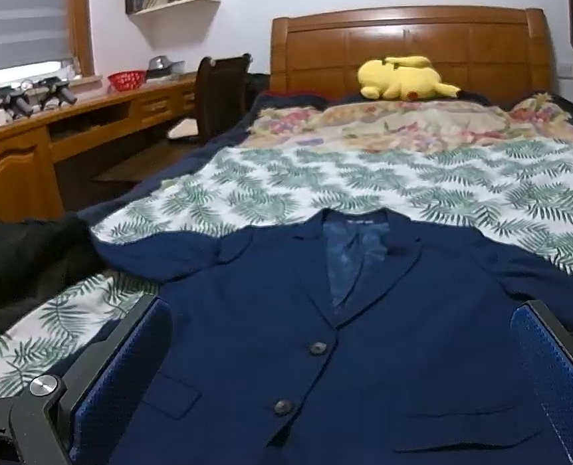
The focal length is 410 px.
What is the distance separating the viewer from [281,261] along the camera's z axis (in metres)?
0.642

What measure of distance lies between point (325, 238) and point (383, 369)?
0.336 meters

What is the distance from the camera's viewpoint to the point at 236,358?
0.434m

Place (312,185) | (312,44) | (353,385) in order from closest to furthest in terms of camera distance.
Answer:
1. (353,385)
2. (312,185)
3. (312,44)

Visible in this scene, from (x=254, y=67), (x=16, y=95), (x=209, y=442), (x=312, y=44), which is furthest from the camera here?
(x=254, y=67)

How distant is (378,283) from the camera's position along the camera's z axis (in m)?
0.557

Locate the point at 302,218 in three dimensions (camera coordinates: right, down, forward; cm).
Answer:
(3.2, -2.7, 80.4)

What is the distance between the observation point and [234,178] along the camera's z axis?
111.4 cm

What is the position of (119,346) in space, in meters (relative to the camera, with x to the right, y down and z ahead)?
(-0.041, 0.028, 0.091)

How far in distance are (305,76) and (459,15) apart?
2.839 feet

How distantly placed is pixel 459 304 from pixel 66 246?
0.587 metres

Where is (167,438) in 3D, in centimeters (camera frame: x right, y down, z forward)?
(-11.2, 18.8, 32.9)

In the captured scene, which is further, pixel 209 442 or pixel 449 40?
pixel 449 40

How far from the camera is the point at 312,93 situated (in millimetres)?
1898

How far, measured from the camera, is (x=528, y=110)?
1.480m

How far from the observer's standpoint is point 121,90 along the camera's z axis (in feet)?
6.490

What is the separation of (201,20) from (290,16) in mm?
577

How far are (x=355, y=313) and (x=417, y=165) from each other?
0.672 metres

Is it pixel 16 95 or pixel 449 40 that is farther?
pixel 449 40

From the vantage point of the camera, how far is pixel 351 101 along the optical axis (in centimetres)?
176.0

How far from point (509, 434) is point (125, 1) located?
259.9cm

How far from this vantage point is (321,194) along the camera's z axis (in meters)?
0.920

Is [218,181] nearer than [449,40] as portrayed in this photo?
Yes
